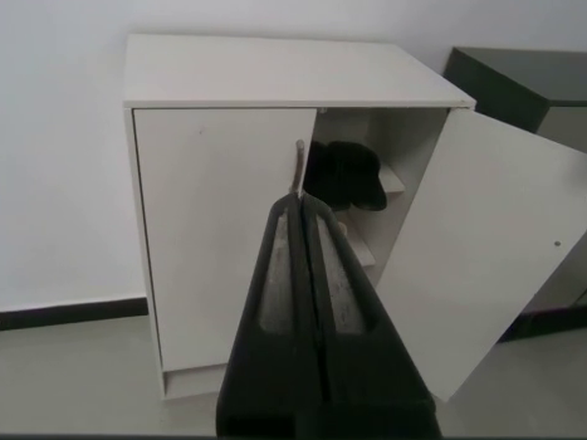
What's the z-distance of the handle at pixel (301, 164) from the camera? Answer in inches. 24.0 inches
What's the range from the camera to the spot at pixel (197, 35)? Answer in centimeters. 72.2 centimeters
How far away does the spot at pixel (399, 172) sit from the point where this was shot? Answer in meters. 0.844 meters
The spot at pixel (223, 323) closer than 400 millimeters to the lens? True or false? False
